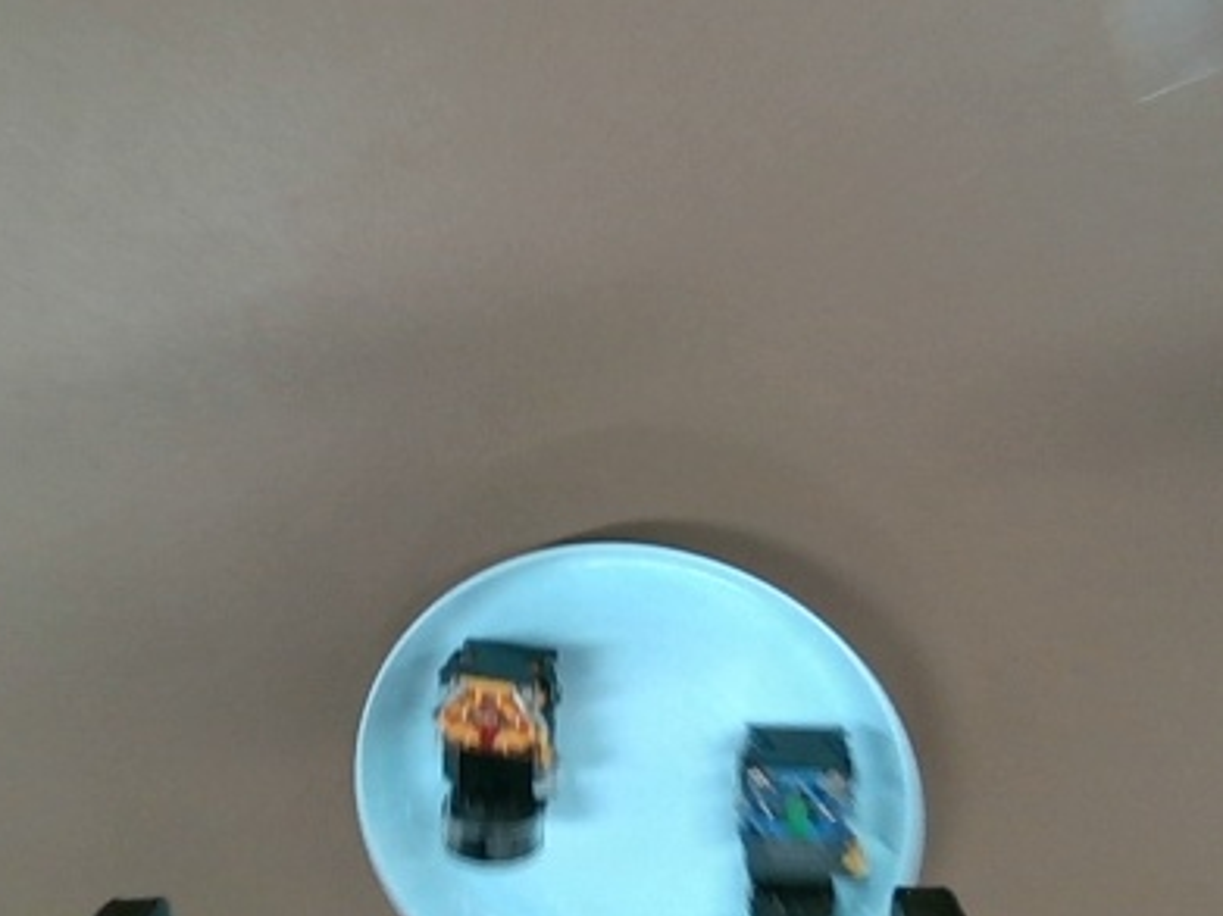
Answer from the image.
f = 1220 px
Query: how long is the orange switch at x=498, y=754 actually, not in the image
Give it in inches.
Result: 2.8
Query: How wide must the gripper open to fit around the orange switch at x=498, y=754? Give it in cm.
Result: 3.7
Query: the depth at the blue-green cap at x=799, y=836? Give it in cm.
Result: 38.3
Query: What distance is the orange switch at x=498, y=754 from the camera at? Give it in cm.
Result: 39.0
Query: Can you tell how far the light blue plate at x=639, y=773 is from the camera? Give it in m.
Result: 0.417
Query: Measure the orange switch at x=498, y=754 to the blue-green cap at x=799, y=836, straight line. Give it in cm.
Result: 9.9
